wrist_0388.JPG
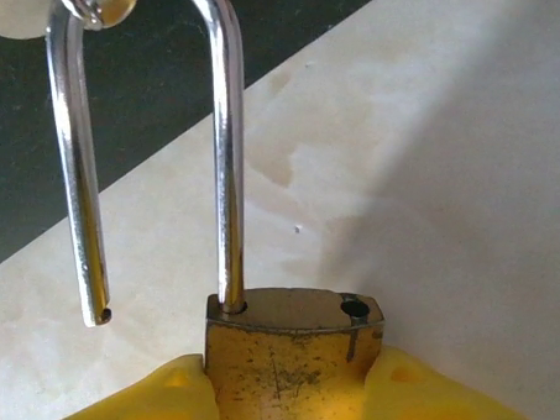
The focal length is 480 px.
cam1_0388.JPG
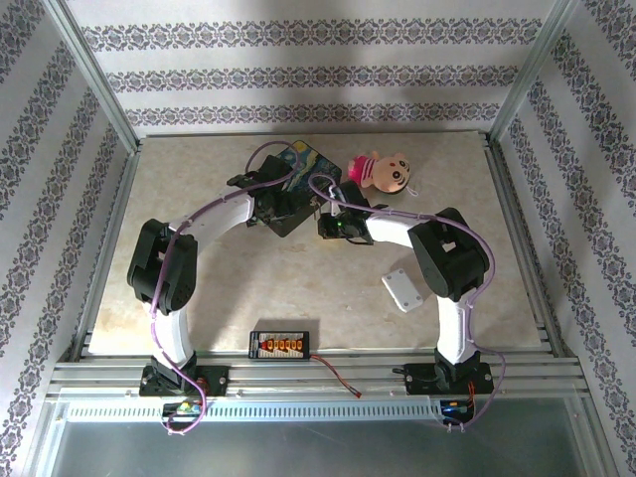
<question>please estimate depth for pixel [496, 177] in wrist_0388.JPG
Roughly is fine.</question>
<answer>In camera coordinates, pixel [496, 177] in wrist_0388.JPG has a depth of 4 inches.</answer>
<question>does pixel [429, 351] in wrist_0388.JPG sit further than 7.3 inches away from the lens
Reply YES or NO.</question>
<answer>NO</answer>
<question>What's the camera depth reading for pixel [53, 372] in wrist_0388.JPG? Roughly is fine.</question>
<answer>The camera is separated from pixel [53, 372] in wrist_0388.JPG by 5 inches.</answer>
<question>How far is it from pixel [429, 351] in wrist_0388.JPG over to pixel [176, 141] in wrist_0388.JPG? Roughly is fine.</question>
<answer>The estimated distance from pixel [176, 141] in wrist_0388.JPG to pixel [429, 351] in wrist_0388.JPG is 3 inches.</answer>
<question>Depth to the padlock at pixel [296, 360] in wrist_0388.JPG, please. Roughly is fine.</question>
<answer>The range from the camera to the padlock at pixel [296, 360] in wrist_0388.JPG is 3 inches.</answer>
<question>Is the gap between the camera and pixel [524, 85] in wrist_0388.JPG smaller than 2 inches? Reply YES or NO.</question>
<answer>NO</answer>
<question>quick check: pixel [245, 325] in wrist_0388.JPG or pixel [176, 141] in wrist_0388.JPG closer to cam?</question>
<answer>Of the two, pixel [245, 325] in wrist_0388.JPG and pixel [176, 141] in wrist_0388.JPG, the one nearest the camera is pixel [245, 325] in wrist_0388.JPG.</answer>
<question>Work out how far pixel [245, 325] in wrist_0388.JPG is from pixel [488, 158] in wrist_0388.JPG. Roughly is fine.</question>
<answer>Measured in 3D, the distance from pixel [245, 325] in wrist_0388.JPG to pixel [488, 158] in wrist_0388.JPG is 2 inches.</answer>
